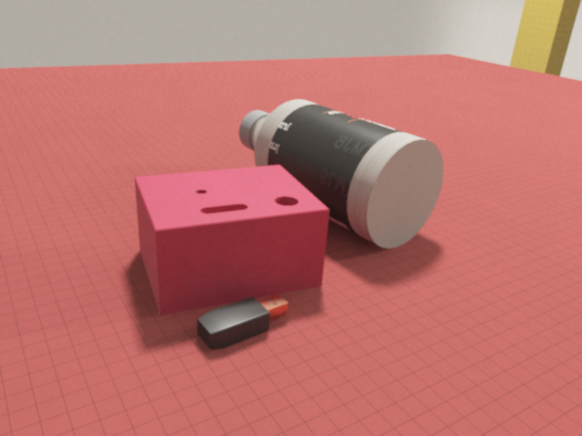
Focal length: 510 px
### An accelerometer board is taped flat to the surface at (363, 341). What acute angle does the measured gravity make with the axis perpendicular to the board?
0°

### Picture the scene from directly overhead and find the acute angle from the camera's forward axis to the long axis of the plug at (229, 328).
52°

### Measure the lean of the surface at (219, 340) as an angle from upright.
0°

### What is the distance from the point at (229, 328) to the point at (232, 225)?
4.4 cm

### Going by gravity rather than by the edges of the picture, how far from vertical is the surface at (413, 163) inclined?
0°

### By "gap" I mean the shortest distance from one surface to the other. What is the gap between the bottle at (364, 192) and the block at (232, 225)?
1.7 cm

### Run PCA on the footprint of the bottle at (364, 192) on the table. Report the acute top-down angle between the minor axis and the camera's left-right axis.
40°

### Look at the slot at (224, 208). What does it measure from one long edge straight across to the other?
0.7 cm

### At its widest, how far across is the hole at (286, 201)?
1.2 cm

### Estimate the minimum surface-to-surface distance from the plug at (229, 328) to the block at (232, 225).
1.1 cm

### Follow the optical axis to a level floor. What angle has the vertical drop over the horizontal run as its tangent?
25°

